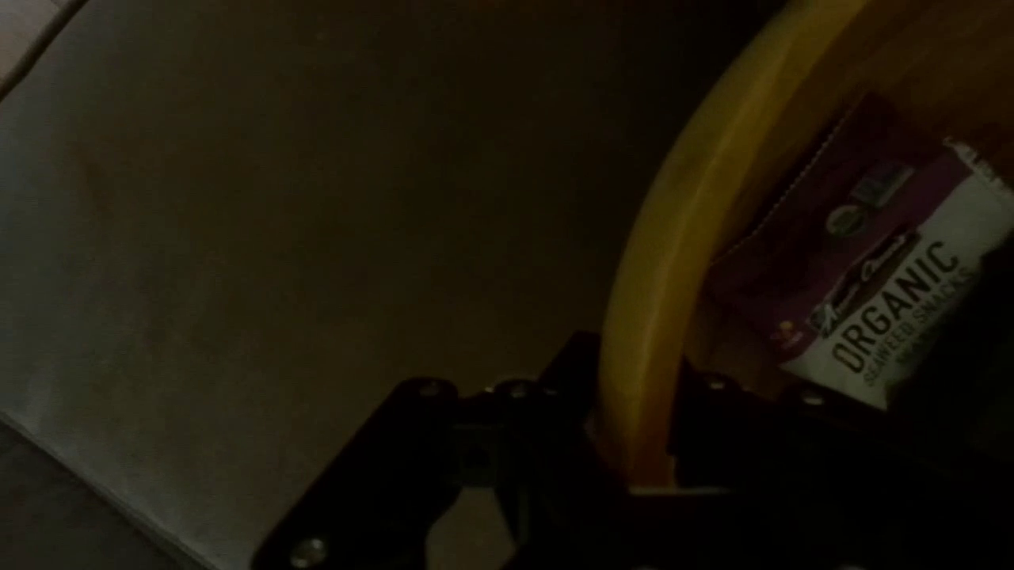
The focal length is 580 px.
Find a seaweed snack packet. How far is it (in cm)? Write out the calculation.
Pixel: (846, 278)
Edge pixels: (779, 361), (950, 140)
Apparent size = √((950 − 779)² + (361 − 140)²) = 279 px
Real size ≈ 8.8 cm
Distance = focal length × real size ÷ apparent size = 580 × 8.8 ÷ 279 = 18.3 cm
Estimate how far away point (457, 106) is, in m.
0.26
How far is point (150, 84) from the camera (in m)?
0.26
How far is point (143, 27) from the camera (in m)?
0.26
